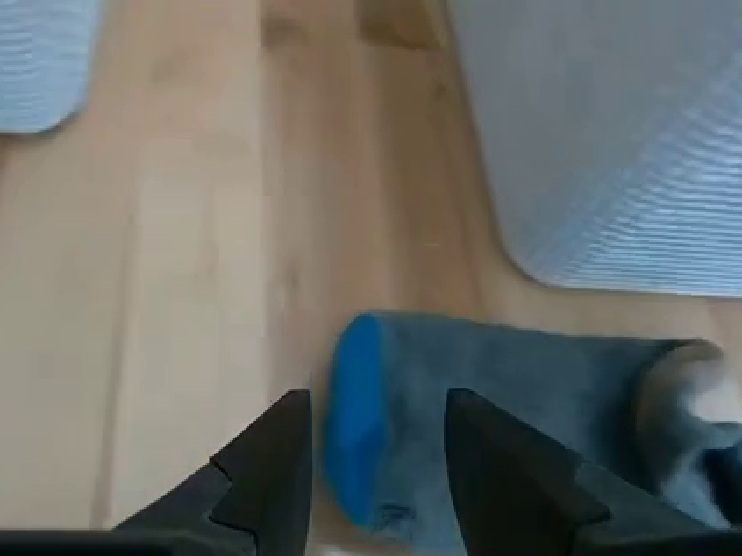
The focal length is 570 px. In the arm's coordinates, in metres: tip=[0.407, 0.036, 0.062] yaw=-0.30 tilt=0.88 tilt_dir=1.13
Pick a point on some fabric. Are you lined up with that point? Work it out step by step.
Fabric: pixel (563, 379)
Spot straight below the gripper: (323, 480)
Offset right in the picture ≈ 0.083 m
Offset up in the picture ≈ 0.037 m
Picture right, in the arm's axes = (cos(yaw), sin(yaw)) = (cos(-0.30), sin(-0.30)) = (0.955, -0.296)
Picture up, in the arm's axes = (-sin(yaw), cos(yaw)) = (0.296, 0.955)
Move = offset right · picture right + offset up · picture up = 0.083 · (0.955, -0.296) + 0.037 · (0.296, 0.955) = (0.090, 0.011) m
Goal = tip + move = (0.407, 0.036) + (0.090, 0.011) = (0.497, 0.047) m
Distance to move = √(0.090² + 0.011²) = 0.091 m
Lined up (within 0.02 m)? 0.091 ≥ 0.02, so no
